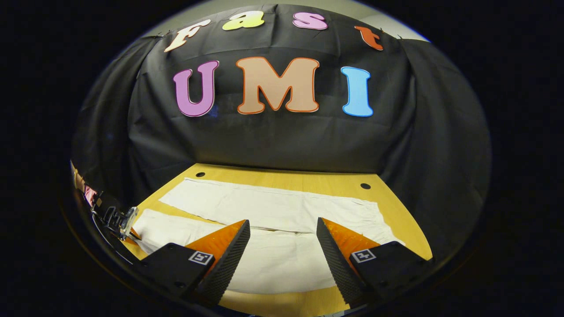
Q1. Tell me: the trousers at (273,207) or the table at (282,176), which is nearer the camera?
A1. the trousers

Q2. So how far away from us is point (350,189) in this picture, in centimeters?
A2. 52.8 cm

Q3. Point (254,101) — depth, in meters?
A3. 0.529 m

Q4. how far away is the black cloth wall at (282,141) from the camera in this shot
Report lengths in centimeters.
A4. 62.6 cm

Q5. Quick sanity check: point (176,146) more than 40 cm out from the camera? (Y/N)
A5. Y

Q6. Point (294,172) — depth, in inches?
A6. 27.0 in

